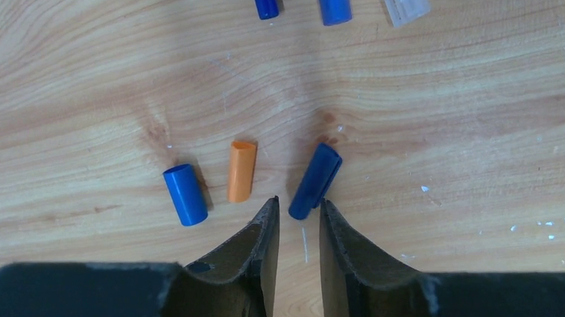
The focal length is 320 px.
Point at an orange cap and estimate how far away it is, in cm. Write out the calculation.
Location: (243, 149)
Endpoints: (239, 201), (244, 142)
Apparent span = √((244 - 239)² + (201 - 142)²) = 59 px
Physical span ≈ 3.1 cm
Depth = focal length · physical span / apparent span = 320 · 3.1 / 59 = 16.8 cm
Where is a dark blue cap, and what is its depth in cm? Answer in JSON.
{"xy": [335, 4], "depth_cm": 12.9}
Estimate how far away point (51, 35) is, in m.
0.164
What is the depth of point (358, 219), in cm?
17.0
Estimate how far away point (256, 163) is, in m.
0.169
